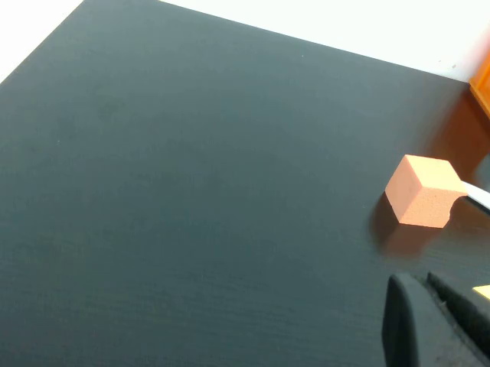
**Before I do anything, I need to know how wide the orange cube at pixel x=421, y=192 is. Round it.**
0.05 m

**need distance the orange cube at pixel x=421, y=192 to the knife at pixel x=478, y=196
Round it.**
0.10 m

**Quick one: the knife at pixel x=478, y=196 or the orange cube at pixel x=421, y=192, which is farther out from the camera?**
The knife

